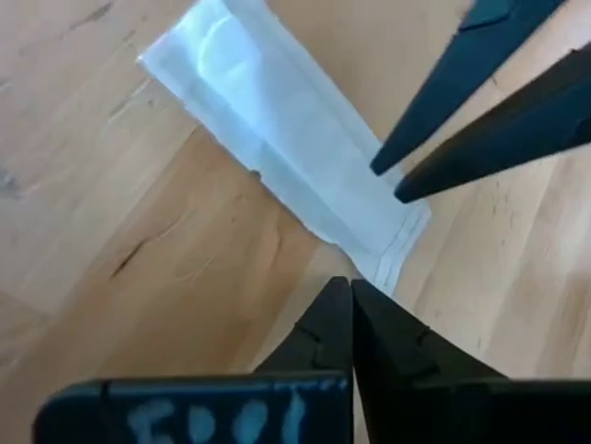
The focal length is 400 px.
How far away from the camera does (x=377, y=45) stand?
0.115m

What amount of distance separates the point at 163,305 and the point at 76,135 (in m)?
0.037

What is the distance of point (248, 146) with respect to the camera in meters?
0.095

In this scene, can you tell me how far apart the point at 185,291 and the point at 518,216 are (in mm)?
138

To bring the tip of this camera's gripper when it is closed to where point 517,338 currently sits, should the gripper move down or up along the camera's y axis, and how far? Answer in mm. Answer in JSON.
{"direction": "down", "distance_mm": 29}

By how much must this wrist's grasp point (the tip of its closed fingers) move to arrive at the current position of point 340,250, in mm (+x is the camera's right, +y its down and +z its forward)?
(-4, -12, 2)

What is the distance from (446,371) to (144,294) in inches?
2.35

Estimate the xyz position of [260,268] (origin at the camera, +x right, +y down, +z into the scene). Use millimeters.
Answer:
(-8, 11, 97)

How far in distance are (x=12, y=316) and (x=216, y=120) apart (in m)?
0.054

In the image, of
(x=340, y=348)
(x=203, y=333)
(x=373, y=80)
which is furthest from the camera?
(x=373, y=80)

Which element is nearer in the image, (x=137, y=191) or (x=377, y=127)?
(x=137, y=191)

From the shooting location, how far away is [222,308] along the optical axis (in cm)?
9.2

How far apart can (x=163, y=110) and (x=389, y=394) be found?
0.071 metres

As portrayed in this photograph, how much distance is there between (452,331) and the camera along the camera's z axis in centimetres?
13.8

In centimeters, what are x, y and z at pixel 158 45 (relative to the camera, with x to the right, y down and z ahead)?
(-2.8, -3.6, 8.3)

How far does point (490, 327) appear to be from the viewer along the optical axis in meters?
0.150

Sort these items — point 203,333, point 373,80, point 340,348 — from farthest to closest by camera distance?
1. point 373,80
2. point 203,333
3. point 340,348

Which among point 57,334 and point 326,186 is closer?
point 57,334

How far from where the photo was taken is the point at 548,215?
0.173 metres

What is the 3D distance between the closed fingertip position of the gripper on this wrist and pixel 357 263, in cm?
1.0

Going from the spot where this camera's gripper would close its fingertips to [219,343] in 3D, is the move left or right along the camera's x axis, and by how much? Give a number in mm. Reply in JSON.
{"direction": "left", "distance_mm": 33}

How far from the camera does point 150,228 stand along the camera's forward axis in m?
0.084

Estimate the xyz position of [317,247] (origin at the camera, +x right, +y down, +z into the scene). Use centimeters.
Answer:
(0.6, 0.7, 10.6)

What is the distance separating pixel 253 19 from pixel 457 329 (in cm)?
11.9

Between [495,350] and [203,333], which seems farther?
[495,350]

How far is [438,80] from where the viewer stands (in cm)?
8.2

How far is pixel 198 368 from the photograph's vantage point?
0.090 metres
